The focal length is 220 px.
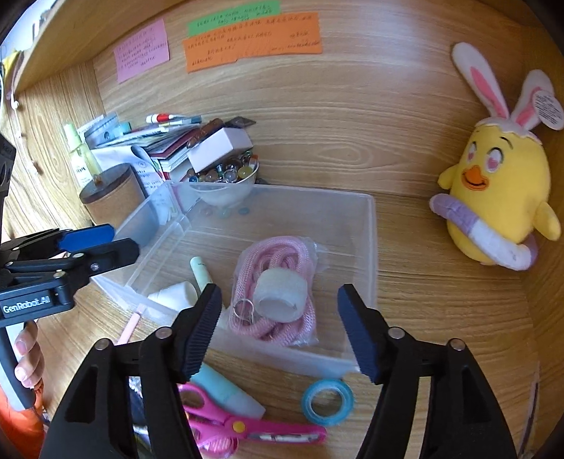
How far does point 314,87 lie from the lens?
25.6 centimetres

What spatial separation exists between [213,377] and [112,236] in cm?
15.5

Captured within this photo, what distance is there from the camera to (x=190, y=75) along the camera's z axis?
27.4 cm

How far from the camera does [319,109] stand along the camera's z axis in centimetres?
27.6

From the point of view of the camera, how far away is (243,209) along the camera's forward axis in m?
0.27

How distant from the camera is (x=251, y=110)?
0.30m

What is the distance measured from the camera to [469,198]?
17.7 cm

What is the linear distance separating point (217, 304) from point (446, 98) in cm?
34.7

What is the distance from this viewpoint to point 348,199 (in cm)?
21.1

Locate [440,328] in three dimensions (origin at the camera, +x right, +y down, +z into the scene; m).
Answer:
(0.155, 0.095, 0.163)

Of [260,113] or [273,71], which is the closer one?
[273,71]

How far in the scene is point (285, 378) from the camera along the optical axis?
15.6 cm

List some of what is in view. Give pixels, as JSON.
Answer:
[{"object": "clear bin", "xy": [369, 246]}]

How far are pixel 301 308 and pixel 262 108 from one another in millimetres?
276

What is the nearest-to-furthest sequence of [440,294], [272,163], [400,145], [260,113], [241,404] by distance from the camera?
[241,404], [440,294], [400,145], [260,113], [272,163]

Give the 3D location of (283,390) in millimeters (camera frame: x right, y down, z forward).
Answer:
(2, 130, 147)

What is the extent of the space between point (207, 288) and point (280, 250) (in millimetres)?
131

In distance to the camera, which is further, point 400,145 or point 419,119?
point 400,145
